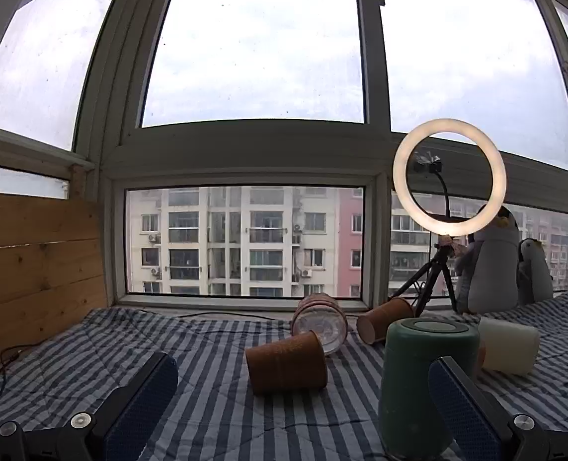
Seen from the camera, the spot at (x=389, y=408) lies at a depth of 7.6 inches.
Judging by eye, the spot at (x=109, y=180) is 28.0 inches from the camera.
The spot at (x=109, y=180) and the spot at (x=96, y=356) sit about 19.5 inches from each other.
Depth comparison of the spot at (x=314, y=212) and the spot at (x=96, y=356): the farther is the spot at (x=314, y=212).
The spot at (x=171, y=110) is at a depth of 28.7 inches.
In terms of distance to the camera, between the spot at (x=511, y=42) and the spot at (x=449, y=131) the larger belongs to the spot at (x=511, y=42).
Going straight from the spot at (x=389, y=408) to the spot at (x=511, y=42) covers 49.9 inches.
